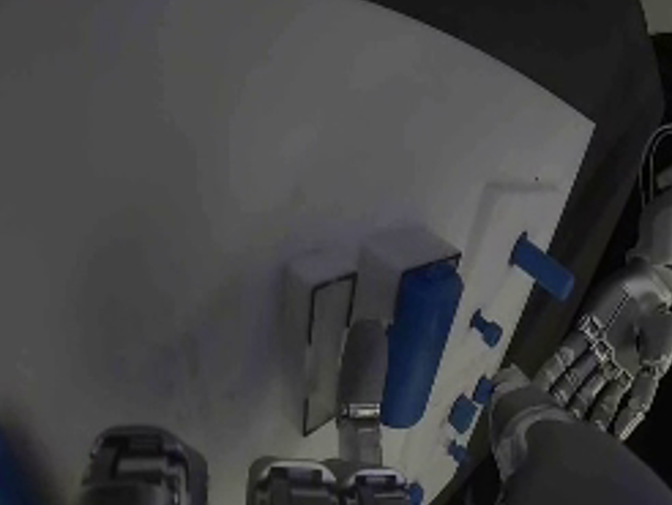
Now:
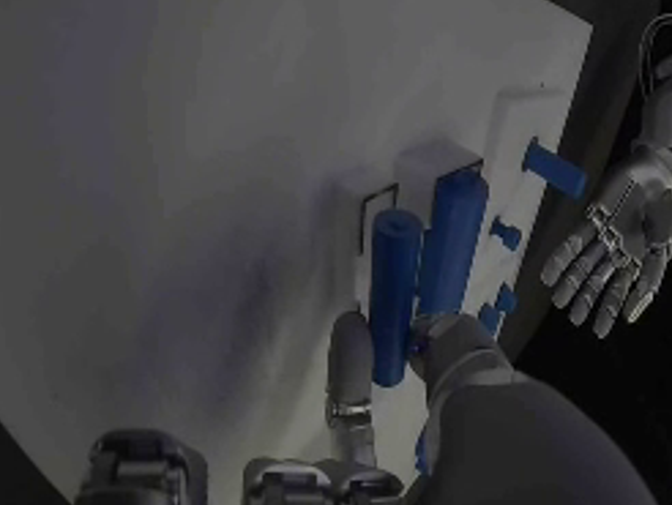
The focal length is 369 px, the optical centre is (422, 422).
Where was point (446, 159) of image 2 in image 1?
[418, 250]
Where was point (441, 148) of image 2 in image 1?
[415, 237]
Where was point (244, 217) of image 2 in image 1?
[176, 290]
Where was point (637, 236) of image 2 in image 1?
[630, 350]
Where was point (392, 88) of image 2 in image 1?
[363, 165]
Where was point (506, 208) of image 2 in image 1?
[488, 304]
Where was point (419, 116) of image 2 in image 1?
[394, 198]
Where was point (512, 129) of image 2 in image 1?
[499, 223]
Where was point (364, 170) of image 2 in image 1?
[321, 254]
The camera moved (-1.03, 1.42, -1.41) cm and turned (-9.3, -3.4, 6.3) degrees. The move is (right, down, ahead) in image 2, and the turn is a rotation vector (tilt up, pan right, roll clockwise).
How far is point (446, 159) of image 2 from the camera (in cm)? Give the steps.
Same point in image 1: (418, 250)
Lens distortion: too large to triangulate
Estimated depth ≈ 13.9 cm
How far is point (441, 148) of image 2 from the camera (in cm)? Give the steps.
Same point in image 1: (415, 237)
Lens distortion: too large to triangulate
Estimated depth ≈ 14.2 cm
